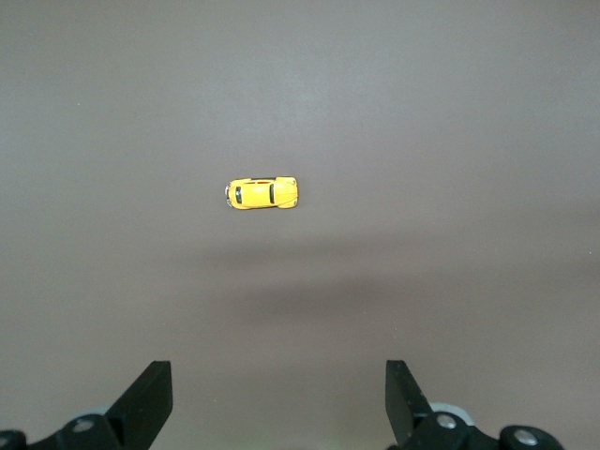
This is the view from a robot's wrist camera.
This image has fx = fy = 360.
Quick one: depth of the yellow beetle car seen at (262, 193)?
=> 0.54 meters.
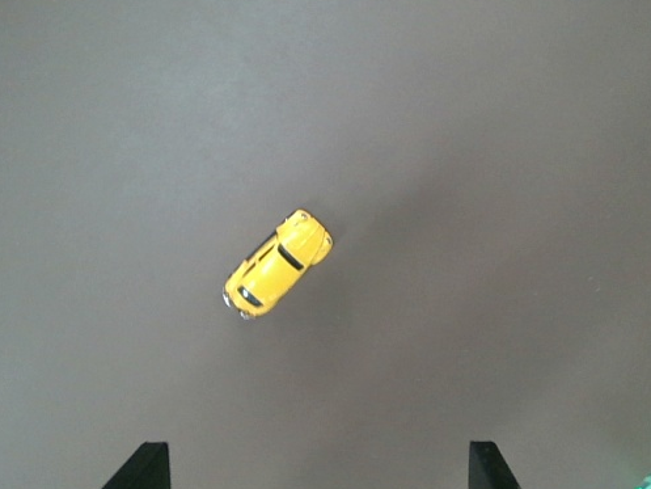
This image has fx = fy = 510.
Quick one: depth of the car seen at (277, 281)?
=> 0.45 meters.
